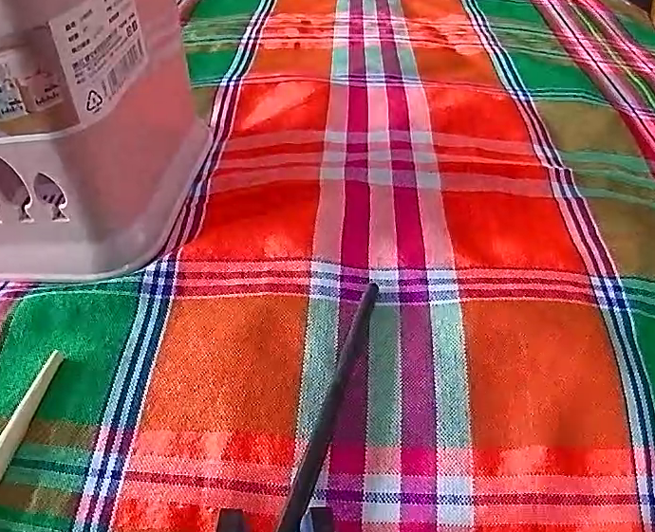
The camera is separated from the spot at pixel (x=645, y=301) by 16.3 centimetres.
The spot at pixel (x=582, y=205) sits 19.8 centimetres from the camera.
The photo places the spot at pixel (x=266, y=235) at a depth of 18.6 centimetres.
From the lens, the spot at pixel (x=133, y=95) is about 17.0 centimetres away.
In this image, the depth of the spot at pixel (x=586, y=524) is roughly 11.6 centimetres.
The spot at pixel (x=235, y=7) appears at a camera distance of 37.0 centimetres.
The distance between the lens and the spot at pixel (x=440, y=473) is 12.7 centimetres.
